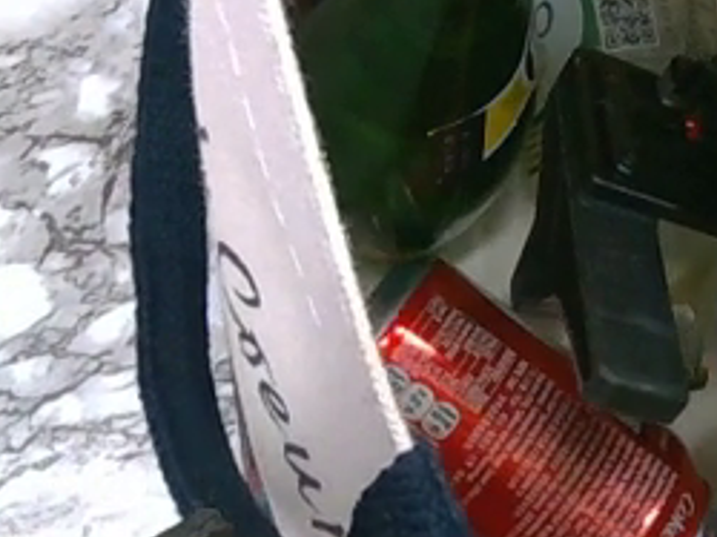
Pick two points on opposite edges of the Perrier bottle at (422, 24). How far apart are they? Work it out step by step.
True span: about 4.7 cm
Endpoints: (318, 5), (533, 45)
Span in pixels = sqrt((533 - 318)^2 + (45 - 5)^2) = 219 px
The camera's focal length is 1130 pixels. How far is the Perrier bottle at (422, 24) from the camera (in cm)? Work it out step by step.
Depth = focal length * true span / span in pixels = 1130 * 4.7 / 219 = 24.3 cm
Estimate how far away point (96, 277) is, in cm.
34.5
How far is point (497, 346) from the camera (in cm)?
31.7
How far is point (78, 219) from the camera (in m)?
0.346
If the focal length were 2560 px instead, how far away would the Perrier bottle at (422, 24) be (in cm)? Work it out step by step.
Depth = focal length * true span / span in pixels = 2560 * 4.7 / 219 = 54.9 cm
